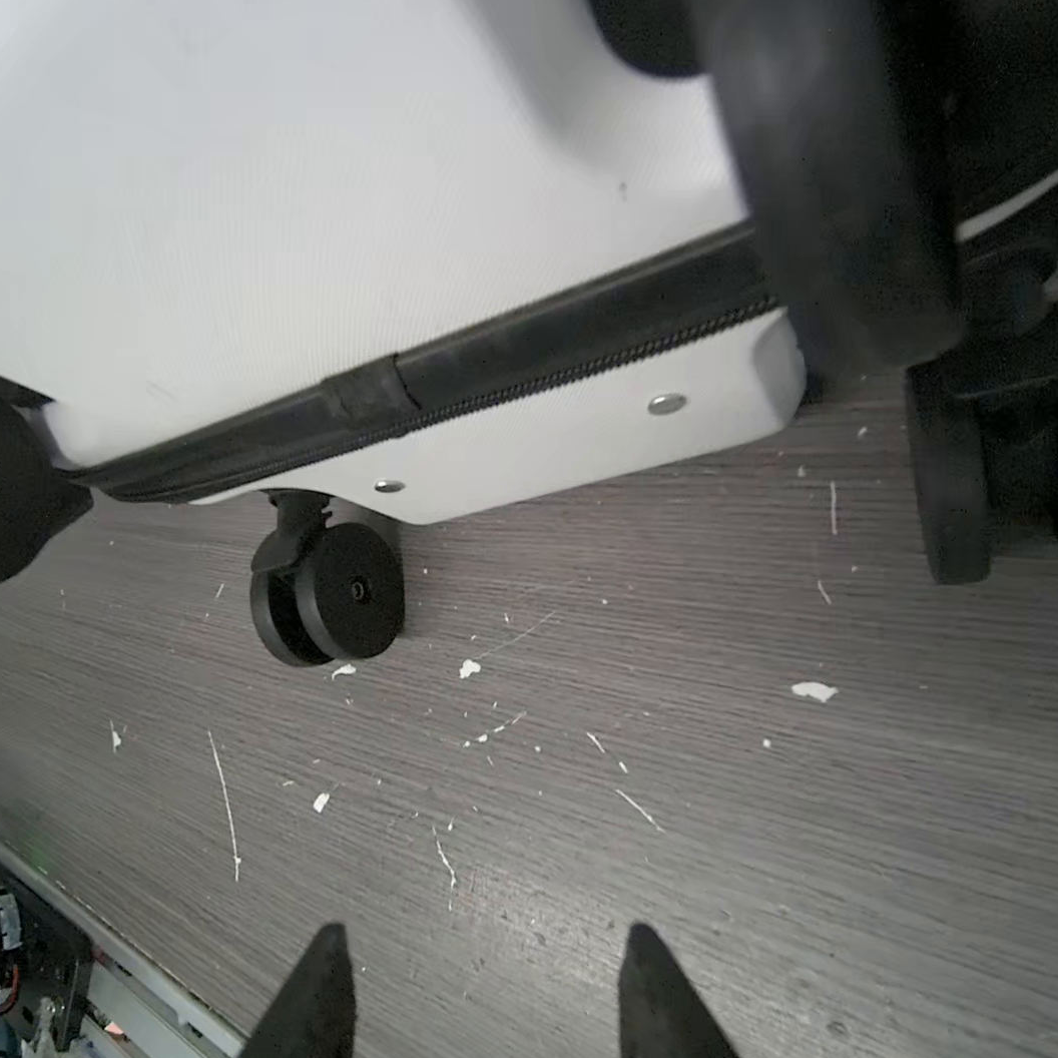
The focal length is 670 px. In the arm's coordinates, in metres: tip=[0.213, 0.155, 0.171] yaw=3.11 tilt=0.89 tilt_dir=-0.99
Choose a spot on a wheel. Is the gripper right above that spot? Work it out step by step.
Wheel: pixel (347, 579)
Going straight down, the gripper lands at: (768, 820)
Error right in the picture: about -0.155 m
Error up in the picture: about 0.087 m
Picture right, in the arm's axes = (cos(yaw), sin(yaw)) = (cos(3.11), sin(3.11)) = (-1.000, 0.032)
Picture up, in the arm's axes = (-sin(yaw), cos(yaw)) = (-0.032, -1.000)
Move = error right * picture right + error up * picture up = -0.155 * (-1.000, 0.032) + 0.087 * (-0.032, -1.000) = (0.152, -0.092) m
New position = tip + move = (0.213, 0.155) + (0.152, -0.092) = (0.365, 0.063) m
Distance to move = sqrt(0.152^2 + (-0.092)^2) = 0.178 m
Lined up (within 0.02 m)? 0.178 >= 0.02, so no
